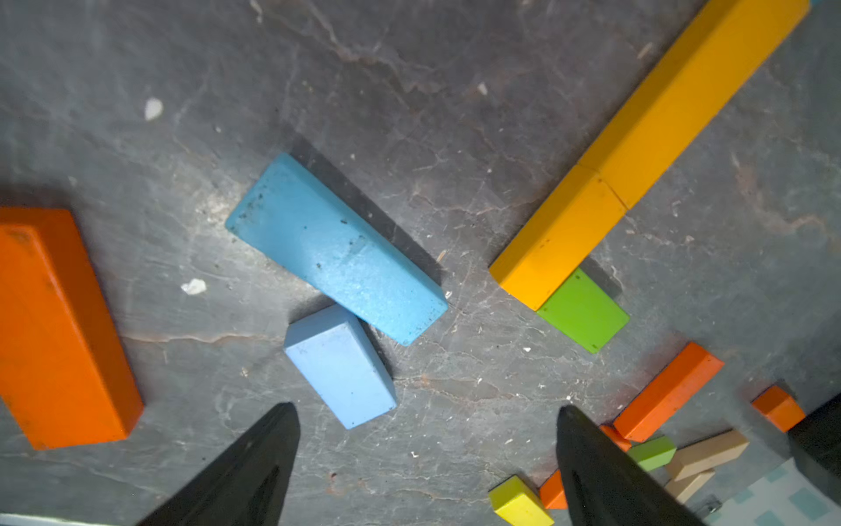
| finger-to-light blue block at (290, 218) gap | 7.7 centimeters |
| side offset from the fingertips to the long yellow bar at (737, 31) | Right by 11.6 centimeters |
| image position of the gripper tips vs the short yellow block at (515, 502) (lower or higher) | Higher |
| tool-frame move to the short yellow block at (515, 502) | Right by 7.4 centimeters, down by 18.8 centimeters, forward by 6.5 centimeters |
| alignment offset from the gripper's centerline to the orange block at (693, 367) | Right by 20.0 centimeters, down by 8.0 centimeters |
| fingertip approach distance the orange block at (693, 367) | 9.6 centimeters |
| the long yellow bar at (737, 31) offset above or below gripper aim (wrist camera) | Up by 10.8 centimeters |
